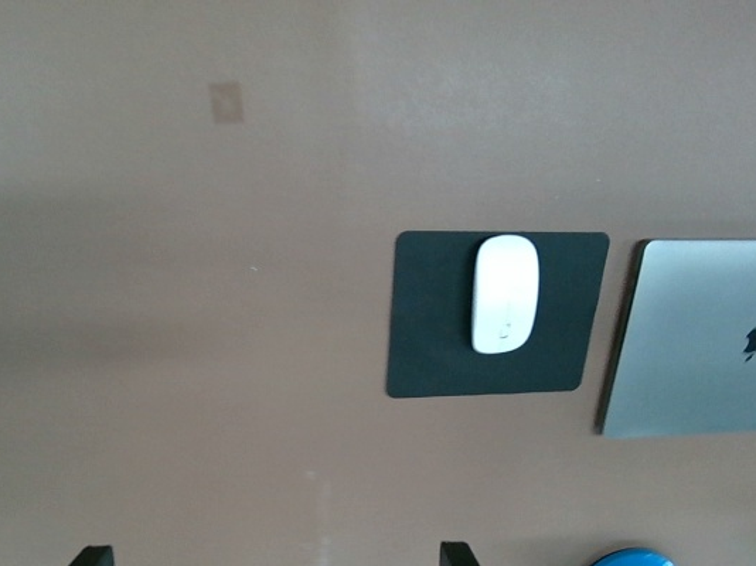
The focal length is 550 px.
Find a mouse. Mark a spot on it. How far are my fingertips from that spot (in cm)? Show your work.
Where the fingertips would meet: pixel (280, 553), depth: about 16.4 cm
Mouse: pixel (506, 269), depth: about 48.6 cm
Forward = object depth - fingertip depth = 48.6 - 16.4 = 32.2 cm
Right of the fingertips: about 18.0 cm
Down from the fingertips: about -13.0 cm
Total distance = sqrt(forward^2 + right^2 + down^2) = sqrt(32.2^2 + 18.0^2 + (-13.0)^2) = 39.1 cm
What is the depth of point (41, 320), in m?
0.461
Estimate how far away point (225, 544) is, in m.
0.564
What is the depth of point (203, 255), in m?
0.460
